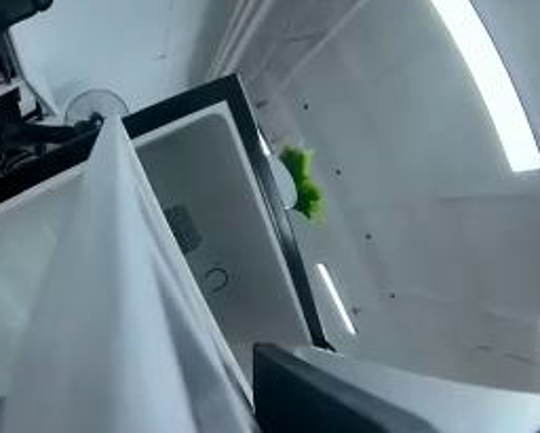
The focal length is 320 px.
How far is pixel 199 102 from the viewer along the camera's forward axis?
0.977ft

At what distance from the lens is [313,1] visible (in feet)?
8.309

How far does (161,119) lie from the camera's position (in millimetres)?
287

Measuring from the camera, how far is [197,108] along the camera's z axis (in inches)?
11.73
